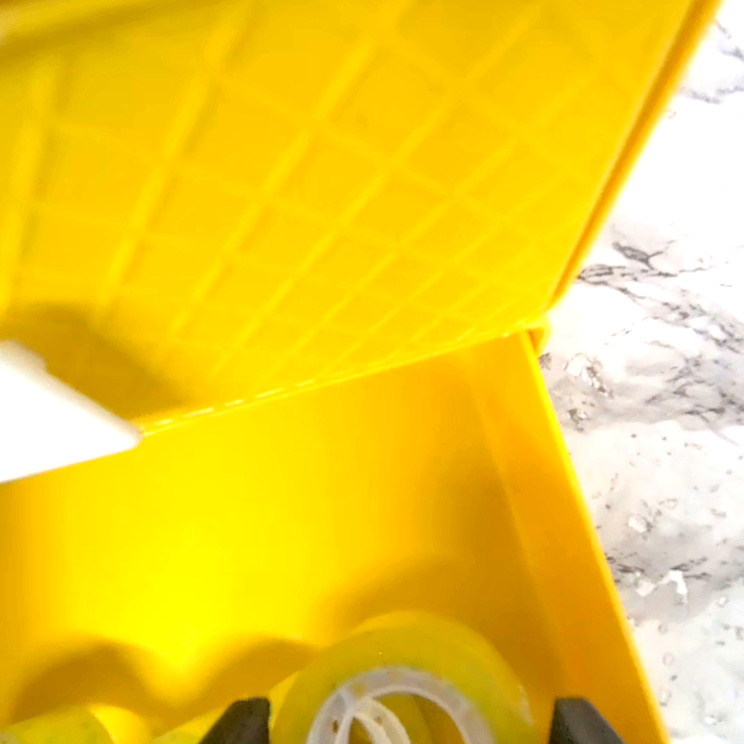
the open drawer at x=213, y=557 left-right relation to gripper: Left
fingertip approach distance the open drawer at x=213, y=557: 2.8 inches
